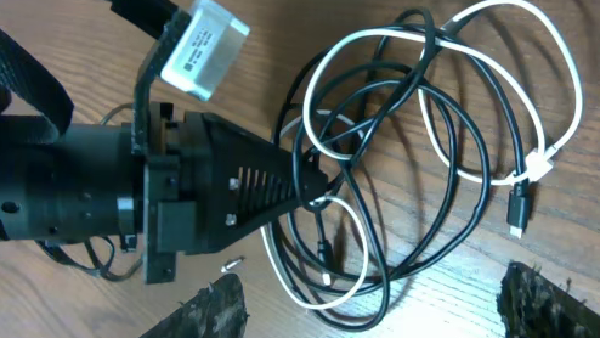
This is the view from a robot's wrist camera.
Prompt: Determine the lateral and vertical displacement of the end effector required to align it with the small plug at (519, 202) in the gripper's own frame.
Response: 9 centimetres to the right, 4 centimetres down

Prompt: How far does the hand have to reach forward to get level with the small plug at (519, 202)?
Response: 12 centimetres

